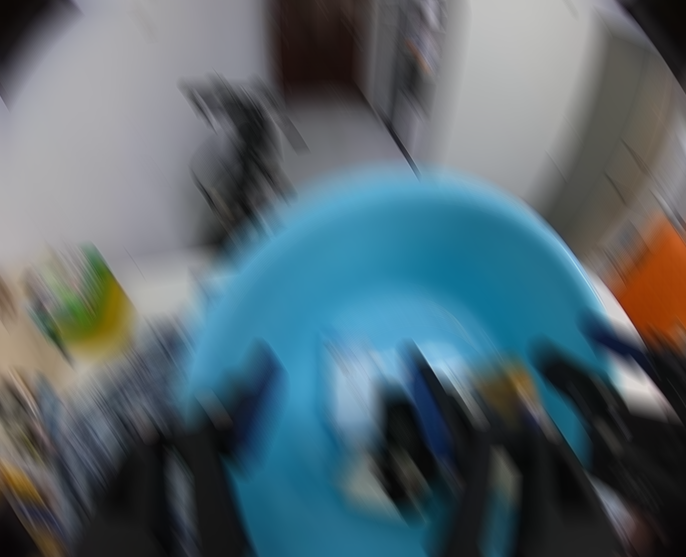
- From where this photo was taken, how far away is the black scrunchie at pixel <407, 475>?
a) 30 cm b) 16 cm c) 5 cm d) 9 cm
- b
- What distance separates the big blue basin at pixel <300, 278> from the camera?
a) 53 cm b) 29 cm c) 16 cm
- c
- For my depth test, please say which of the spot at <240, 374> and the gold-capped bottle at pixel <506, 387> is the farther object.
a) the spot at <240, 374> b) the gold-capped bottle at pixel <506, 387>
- b
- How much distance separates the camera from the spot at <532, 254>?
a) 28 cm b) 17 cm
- b
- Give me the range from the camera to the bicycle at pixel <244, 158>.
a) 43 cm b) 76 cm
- b
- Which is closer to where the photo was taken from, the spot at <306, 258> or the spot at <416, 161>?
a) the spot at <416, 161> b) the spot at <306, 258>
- b
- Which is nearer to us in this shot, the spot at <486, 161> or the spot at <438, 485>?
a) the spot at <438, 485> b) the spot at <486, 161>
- a
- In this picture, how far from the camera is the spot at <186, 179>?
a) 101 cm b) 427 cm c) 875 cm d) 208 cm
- a
